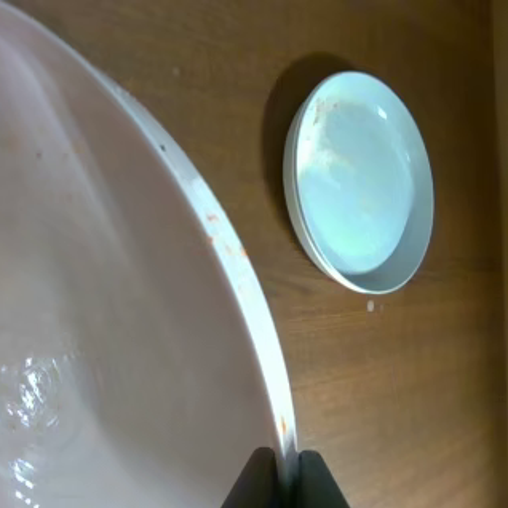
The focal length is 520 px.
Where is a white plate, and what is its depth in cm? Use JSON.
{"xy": [358, 168], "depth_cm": 46.3}
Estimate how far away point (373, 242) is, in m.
0.476
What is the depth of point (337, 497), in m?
0.073
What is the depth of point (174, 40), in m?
0.340
